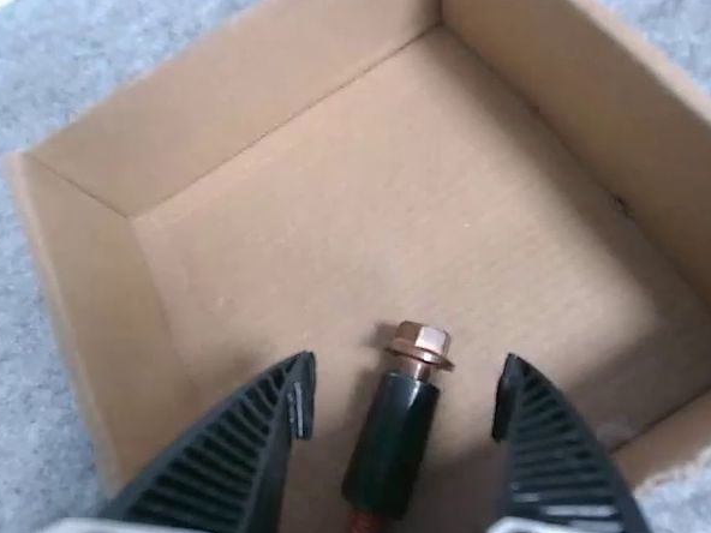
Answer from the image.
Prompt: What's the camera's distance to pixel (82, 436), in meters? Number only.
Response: 0.18

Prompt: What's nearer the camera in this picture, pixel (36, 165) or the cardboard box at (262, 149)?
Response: pixel (36, 165)

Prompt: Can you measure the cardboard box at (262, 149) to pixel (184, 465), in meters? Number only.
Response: 0.14

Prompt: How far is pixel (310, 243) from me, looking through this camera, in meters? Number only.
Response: 0.19

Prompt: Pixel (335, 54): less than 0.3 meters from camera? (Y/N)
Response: Y.

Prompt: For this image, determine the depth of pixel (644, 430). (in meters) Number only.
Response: 0.14

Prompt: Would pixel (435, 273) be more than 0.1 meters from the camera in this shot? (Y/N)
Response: Y.

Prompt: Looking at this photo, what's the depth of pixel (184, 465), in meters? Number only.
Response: 0.09

